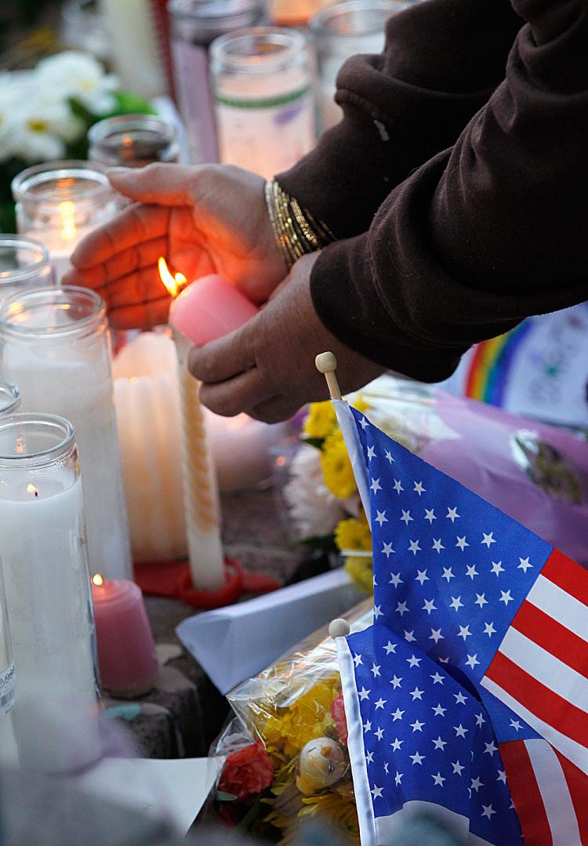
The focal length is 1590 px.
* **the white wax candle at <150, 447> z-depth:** 1091 millimeters.
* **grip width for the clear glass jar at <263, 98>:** 83 millimeters.
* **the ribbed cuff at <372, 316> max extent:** 96 millimeters.
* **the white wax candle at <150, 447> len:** 157 millimeters.
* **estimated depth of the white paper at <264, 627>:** 1004 millimeters.
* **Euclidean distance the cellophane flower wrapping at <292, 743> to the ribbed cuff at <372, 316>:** 241 millimeters.
